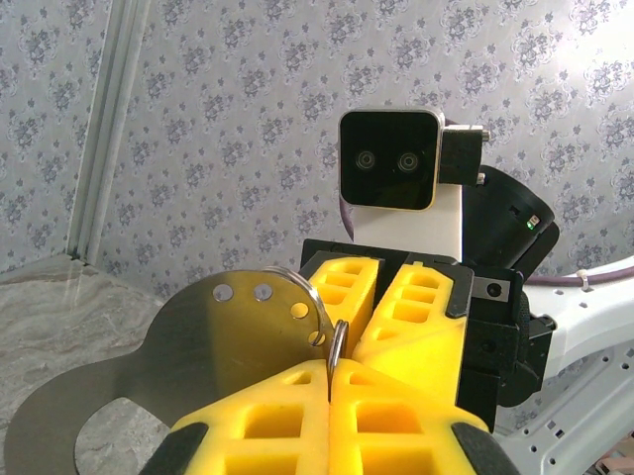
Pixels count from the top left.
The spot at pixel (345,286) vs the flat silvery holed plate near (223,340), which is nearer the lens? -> The flat silvery holed plate near (223,340).
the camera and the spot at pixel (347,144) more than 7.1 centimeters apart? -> Yes.
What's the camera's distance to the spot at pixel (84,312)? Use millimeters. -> 613 millimeters.
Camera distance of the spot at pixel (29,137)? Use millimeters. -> 610 millimeters.
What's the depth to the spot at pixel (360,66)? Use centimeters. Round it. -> 64 centimeters.
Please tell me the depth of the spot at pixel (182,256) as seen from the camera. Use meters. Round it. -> 0.78 meters.
